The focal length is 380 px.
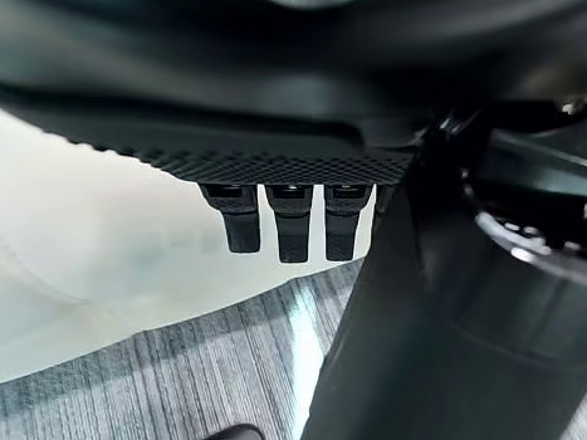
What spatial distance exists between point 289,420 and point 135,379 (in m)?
0.247

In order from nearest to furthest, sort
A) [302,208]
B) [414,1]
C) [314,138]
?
1. [414,1]
2. [314,138]
3. [302,208]

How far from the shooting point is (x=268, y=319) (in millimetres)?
639

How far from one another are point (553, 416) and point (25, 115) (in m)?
0.105

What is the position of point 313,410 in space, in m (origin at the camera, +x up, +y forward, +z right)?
(-0.049, 0.098, 0.005)

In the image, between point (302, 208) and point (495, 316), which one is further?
point (302, 208)

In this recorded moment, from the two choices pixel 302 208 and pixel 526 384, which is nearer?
pixel 526 384

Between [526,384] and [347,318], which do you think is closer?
[526,384]

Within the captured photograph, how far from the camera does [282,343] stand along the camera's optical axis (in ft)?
2.046

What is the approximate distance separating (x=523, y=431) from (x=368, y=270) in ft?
0.134

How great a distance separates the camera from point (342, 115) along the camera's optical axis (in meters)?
0.062

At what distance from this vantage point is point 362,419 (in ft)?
0.255

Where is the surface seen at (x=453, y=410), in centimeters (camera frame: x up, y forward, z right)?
(-3.5, 6.7, 2.9)

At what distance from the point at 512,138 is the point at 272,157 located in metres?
0.044

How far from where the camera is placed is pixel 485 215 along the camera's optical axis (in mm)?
62

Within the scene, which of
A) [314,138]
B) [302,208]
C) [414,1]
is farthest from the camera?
[302,208]

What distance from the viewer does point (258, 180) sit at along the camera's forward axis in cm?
9.6

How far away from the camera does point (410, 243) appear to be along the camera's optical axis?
7.0cm

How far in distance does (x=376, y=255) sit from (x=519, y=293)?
0.030 m

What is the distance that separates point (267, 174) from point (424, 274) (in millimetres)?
43

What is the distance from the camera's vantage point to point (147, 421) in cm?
58.9

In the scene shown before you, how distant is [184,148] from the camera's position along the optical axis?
0.076 meters

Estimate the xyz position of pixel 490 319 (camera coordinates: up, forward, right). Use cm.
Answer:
(-1.6, 5.9, 3.2)
